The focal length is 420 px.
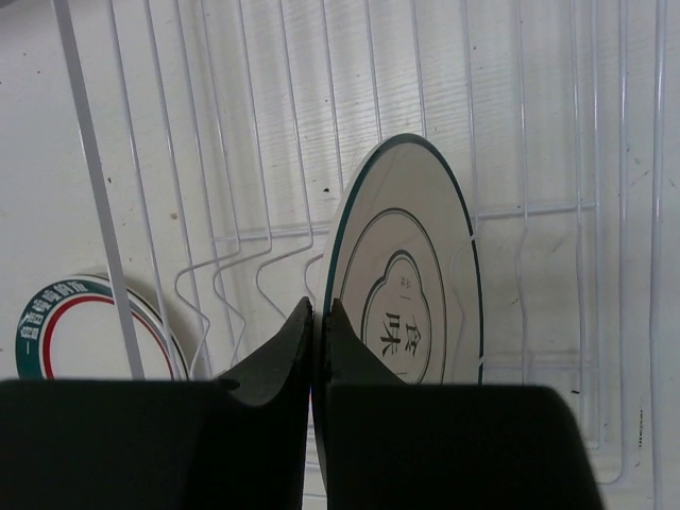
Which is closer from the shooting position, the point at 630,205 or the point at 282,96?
the point at 630,205

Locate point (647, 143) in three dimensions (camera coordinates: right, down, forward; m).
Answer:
(0.196, -0.075, 0.262)

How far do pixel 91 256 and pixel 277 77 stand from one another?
24.9 centimetres

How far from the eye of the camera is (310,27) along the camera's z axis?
0.303 meters

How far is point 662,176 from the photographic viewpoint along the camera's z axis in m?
0.264

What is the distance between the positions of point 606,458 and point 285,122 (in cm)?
35.1

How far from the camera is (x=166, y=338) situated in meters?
0.371

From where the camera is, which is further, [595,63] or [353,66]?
[353,66]

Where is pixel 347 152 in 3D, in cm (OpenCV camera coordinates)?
(0.6, -8.2, 31.4)

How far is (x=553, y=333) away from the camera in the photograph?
0.982 feet

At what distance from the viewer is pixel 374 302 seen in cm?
18.7

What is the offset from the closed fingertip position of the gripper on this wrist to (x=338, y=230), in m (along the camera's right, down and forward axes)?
(0.006, -0.028, -0.001)

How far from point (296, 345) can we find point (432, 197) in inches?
5.69

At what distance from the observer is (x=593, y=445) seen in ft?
1.007

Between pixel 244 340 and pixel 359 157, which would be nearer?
pixel 359 157

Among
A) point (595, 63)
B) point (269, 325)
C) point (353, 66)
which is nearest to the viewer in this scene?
point (595, 63)

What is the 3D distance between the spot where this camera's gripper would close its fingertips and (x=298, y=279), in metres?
0.198

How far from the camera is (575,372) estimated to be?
0.301 m

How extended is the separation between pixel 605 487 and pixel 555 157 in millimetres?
248

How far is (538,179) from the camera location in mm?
283

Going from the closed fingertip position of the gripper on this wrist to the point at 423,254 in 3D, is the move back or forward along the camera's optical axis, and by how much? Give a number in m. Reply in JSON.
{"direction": "forward", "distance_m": 0.067}

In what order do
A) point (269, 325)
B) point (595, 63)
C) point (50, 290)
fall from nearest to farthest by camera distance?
point (595, 63)
point (269, 325)
point (50, 290)

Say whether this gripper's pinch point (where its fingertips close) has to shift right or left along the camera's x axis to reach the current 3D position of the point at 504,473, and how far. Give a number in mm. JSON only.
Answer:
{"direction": "right", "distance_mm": 18}

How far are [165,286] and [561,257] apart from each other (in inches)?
13.02

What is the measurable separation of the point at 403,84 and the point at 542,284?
6.82 inches

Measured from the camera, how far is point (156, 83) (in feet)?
1.123

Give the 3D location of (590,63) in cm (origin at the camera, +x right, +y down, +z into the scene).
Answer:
(15.9, -12.6, 26.2)
